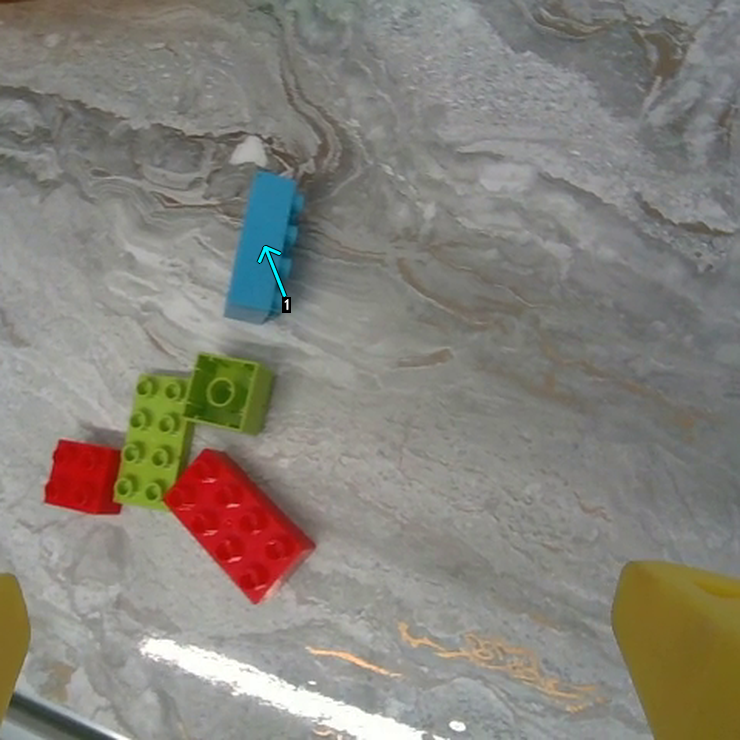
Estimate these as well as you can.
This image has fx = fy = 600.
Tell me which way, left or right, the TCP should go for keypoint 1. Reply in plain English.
Looks like left.
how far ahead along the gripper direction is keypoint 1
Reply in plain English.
Roughly 7.8 inches ahead of the tips.
